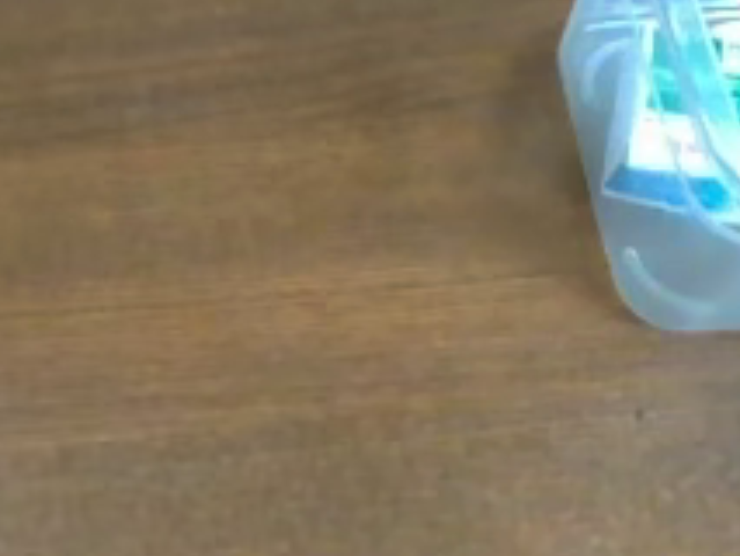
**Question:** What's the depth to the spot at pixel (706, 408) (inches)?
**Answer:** 13.4 inches.

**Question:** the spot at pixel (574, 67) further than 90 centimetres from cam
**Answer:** No

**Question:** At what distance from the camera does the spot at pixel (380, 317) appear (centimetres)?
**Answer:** Maybe 34.1 centimetres.

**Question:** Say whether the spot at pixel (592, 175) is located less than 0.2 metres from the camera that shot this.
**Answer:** No

